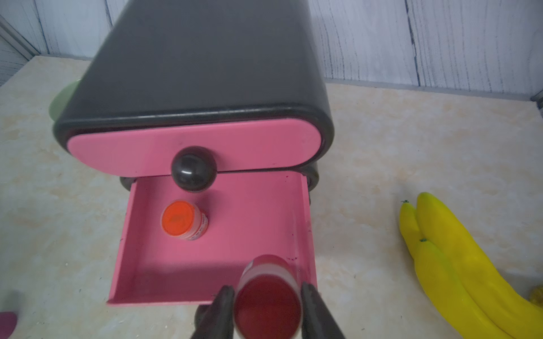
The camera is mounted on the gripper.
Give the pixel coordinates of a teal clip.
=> I can't see the teal clip here.
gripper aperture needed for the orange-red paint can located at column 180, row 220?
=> 1.6 inches
